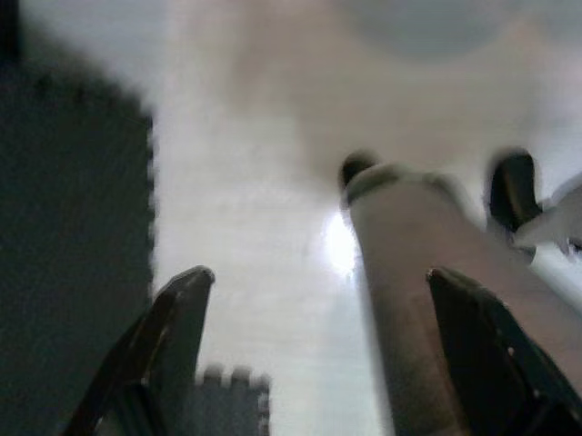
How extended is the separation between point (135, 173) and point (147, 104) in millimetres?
126

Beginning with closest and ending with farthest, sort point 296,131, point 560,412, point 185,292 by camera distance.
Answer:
point 560,412
point 185,292
point 296,131

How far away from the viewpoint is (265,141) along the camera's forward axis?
0.617 m

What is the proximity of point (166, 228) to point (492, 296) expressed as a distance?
0.635 metres

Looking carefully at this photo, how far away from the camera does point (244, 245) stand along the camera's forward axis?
0.653 metres

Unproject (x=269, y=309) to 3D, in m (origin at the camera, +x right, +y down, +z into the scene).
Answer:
(-0.043, 0.168, 0.670)

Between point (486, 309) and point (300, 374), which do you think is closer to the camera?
point (486, 309)

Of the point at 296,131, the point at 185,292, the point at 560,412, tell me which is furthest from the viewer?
the point at 296,131

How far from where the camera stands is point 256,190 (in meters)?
0.633

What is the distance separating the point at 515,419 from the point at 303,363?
0.657m

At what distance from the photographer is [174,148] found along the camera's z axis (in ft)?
2.084

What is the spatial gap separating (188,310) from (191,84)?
598 millimetres

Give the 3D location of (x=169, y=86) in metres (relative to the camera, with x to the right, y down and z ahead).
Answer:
(-0.207, -0.218, 0.620)

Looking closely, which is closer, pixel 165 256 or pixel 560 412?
pixel 560 412

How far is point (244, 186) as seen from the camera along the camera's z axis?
63.4 centimetres

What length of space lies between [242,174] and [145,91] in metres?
0.219

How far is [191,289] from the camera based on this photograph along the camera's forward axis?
93mm

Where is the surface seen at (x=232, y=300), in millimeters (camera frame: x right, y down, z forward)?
(-111, 153, 675)

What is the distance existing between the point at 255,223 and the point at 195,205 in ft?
0.357

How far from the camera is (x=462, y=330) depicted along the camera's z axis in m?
0.092

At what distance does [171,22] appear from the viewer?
1.979ft

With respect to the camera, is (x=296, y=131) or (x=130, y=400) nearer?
(x=130, y=400)

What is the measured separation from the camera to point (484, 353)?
0.081 meters
